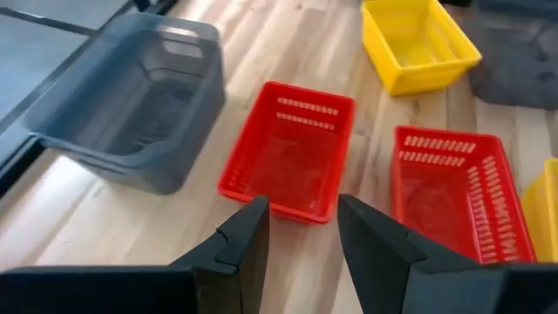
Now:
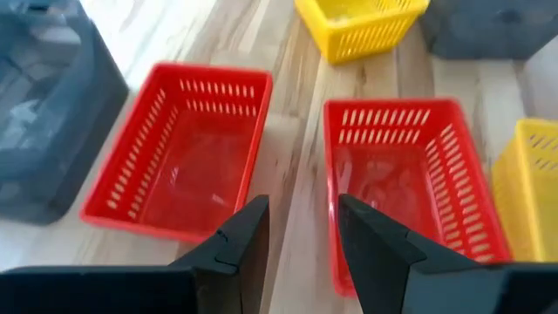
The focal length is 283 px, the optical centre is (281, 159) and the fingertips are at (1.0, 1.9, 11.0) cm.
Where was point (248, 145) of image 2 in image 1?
[330, 153]
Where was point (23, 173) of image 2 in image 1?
[161, 155]
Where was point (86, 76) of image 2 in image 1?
[210, 85]
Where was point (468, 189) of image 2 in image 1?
[503, 209]
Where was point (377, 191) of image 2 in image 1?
[424, 202]
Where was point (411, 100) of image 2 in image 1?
[461, 133]
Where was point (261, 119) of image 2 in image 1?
[349, 135]
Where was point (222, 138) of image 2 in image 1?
[305, 144]
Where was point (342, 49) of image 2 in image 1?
[404, 86]
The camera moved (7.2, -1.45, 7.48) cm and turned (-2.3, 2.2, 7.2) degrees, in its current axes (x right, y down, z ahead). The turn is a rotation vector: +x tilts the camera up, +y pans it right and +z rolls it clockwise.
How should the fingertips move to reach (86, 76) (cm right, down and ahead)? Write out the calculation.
Same point in image 1: (210, 85)
Lens distortion: small
Without the rotation = (210, 85) rotated by (2.3, -2.2, -7.2) degrees = (188, 82)
Shift in x = 188 - 86 = 102 px
Pixels from centre = 188 - 281 = -93 px
Depth = (focal length * move right - pixels from centre * move ahead) / shift = (283 * 7.2 - (-93) * 7.48) / 102 = (2037.6 - (-695.64)) / 102 = 2733.24 / 102 = 26.8 cm
Right of the camera: about -18.6 cm
Down from the camera: about -8.0 cm
Offset = (right, down, depth) - fingertips = (-18.6, -8.0, 26.8) - (1.0, 1.9, 11.0) = (-19.6, -9.9, 15.8) cm
Between the fingers? no
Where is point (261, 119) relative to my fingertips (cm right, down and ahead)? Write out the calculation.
Same point in image 1: (349, 135)
Lens distortion: small
Without the rotation = (349, 135) rotated by (2.3, -2.2, -7.2) degrees = (334, 116)
Shift in x = 334 - 261 = 73 px
Pixels from centre = 334 - 281 = 53 px
Depth = (focal length * move right - pixels from centre * move ahead) / shift = (283 * 7.2 - 53 * 7.48) / 73 = (2037.6 - 396.44) / 73 = 1641.16 / 73 = 22.5 cm
Right of the camera = (x - centre x) * depth / focal length = (261 - 281) * 22.5 / 283 = -1.6 cm
Down from the camera = (y - centre y) * depth / focal length = (119 - 159) * 22.5 / 283 = -3.2 cm
Offset = (right, down, depth) - fingertips = (-1.6, -3.2, 22.5) - (1.0, 1.9, 11.0) = (-2.6, -5.1, 11.5) cm
Between the fingers? no
